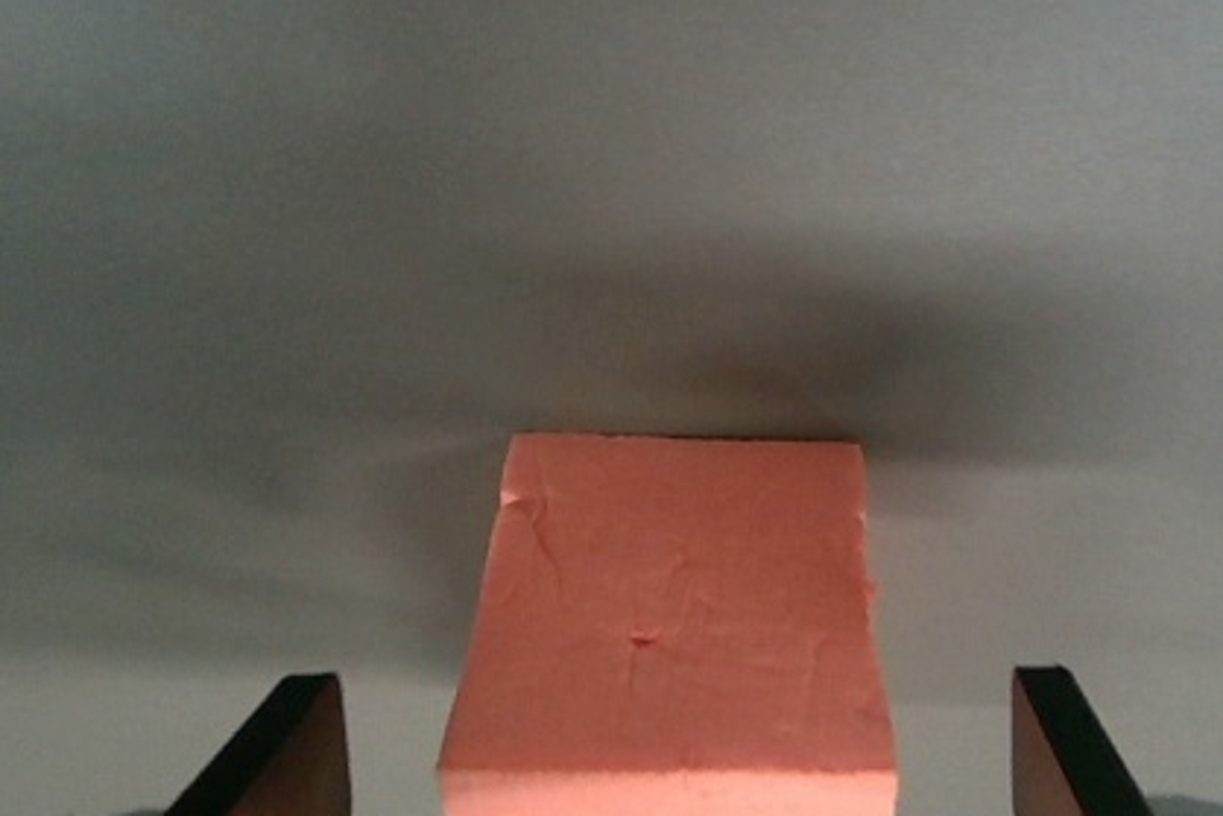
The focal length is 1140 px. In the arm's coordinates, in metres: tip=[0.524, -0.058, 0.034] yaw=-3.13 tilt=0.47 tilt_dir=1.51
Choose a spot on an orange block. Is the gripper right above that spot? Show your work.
Orange block: at (668, 770)
Where the gripper would land: (681, 691)
Offset right in the picture ≈ 0.000 m
Offset up in the picture ≈ 0.012 m, ignoring height (the point only appears below the landing spot because of the viewpoint)
Picture right, in the arm's axes = (cos(yaw), sin(yaw)) = (cos(-3.13), sin(-3.13)) = (-1.000, -0.012)
Picture up, in the arm's axes = (-sin(yaw), cos(yaw)) = (0.012, -1.000)
Move = offset right × picture right + offset up × picture up = 0.000 × (-1.000, -0.012) + 0.012 × (0.012, -1.000) = (0.000, -0.012) m
New position = tip + move = (0.524, -0.058) + (0.000, -0.012) = (0.524, -0.070) m
Distance to move = √(0.000² + (-0.012)²) = 0.012 m
Lined up (within 0.02 m)? 0.012 < 0.02, so yes
